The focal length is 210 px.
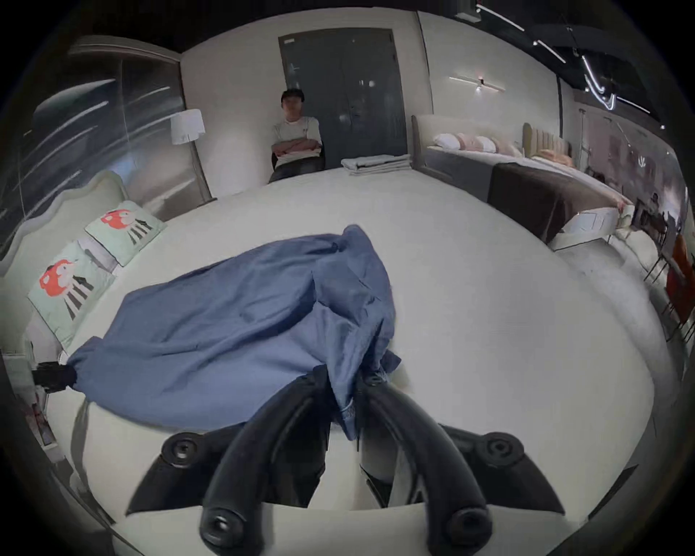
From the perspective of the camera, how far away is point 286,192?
2.586 feet

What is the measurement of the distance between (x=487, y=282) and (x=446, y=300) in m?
0.079

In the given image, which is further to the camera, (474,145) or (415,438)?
(474,145)

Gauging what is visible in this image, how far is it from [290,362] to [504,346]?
21.8 cm

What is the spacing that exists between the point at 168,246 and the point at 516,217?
195.9 centimetres

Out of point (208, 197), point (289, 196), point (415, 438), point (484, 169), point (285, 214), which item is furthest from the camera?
point (208, 197)

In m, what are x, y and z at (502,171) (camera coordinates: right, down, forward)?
(1.132, -0.787, 1.086)

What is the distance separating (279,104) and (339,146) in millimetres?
955

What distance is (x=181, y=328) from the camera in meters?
0.217

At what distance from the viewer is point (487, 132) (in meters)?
2.011

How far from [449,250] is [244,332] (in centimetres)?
32.0

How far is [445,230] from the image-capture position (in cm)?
36.8

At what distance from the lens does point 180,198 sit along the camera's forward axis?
5.429 ft

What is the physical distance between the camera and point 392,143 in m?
2.344

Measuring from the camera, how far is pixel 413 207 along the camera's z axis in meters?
0.469

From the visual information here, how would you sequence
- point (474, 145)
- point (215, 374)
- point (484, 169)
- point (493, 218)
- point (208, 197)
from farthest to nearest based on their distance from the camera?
1. point (208, 197)
2. point (474, 145)
3. point (484, 169)
4. point (493, 218)
5. point (215, 374)

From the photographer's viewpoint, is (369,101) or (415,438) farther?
(369,101)

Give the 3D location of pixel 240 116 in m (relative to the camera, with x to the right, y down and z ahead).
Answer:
(-1.301, -1.978, 1.759)

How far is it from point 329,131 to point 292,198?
2.135m

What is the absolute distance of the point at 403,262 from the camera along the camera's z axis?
30.3cm

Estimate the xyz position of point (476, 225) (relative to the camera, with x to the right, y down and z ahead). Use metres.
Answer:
(0.273, -0.113, 0.373)

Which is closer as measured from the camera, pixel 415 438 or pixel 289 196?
pixel 415 438

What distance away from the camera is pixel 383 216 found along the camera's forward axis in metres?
0.444
